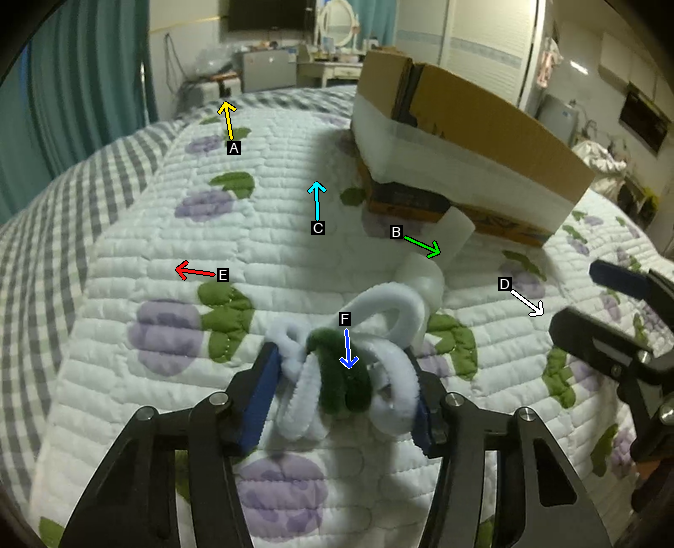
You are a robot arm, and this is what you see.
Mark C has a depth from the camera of 7.5 inches.
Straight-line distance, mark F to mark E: 4.3 inches.
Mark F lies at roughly 3.8 inches from the camera.
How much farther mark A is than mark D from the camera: 5.3 inches.
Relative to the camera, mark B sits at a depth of 5.5 inches.
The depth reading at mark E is 5.1 inches.
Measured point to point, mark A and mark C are 9.4 inches apart.
